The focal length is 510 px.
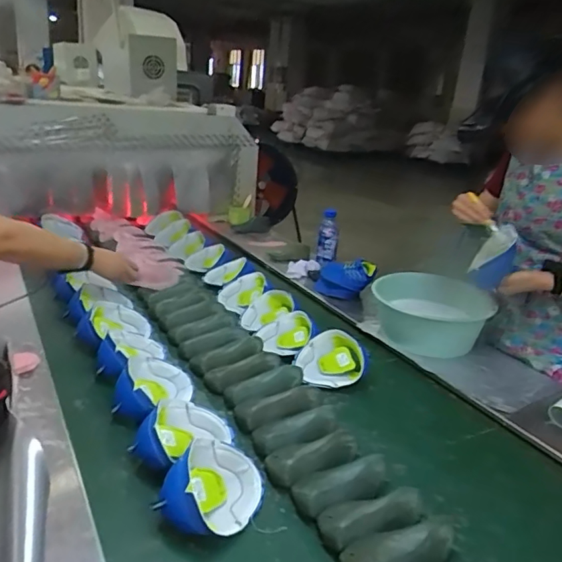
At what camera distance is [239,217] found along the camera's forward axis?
2.424 meters

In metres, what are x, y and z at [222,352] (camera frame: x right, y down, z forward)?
(-0.137, 0.167, 1.200)

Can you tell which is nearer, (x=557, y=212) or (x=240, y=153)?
(x=557, y=212)

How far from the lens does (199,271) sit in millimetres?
1796

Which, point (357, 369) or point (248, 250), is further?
point (248, 250)

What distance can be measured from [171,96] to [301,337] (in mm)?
1849

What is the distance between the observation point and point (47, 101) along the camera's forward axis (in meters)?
1.960

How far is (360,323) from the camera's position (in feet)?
4.798

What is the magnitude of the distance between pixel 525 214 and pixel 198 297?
902 millimetres

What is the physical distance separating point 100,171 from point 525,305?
1.600 m

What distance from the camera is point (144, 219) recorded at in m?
2.228

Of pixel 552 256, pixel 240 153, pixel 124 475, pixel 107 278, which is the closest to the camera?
pixel 124 475

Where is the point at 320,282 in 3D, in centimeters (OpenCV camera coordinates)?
(13.0, 0.5, 168.6)

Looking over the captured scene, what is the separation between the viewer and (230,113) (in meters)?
2.271

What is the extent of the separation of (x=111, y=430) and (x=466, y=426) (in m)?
0.709

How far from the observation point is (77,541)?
0.699 metres

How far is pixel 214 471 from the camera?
2.692 feet

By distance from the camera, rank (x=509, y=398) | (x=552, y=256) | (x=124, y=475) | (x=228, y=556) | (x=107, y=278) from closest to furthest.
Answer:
(x=228, y=556)
(x=124, y=475)
(x=509, y=398)
(x=552, y=256)
(x=107, y=278)

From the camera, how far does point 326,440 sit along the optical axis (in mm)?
890

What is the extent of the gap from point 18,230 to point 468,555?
1032mm

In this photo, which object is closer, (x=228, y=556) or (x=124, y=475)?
(x=228, y=556)

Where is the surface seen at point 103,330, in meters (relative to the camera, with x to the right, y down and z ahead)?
(-0.424, 0.118, 1.229)

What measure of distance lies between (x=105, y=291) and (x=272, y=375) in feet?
2.005
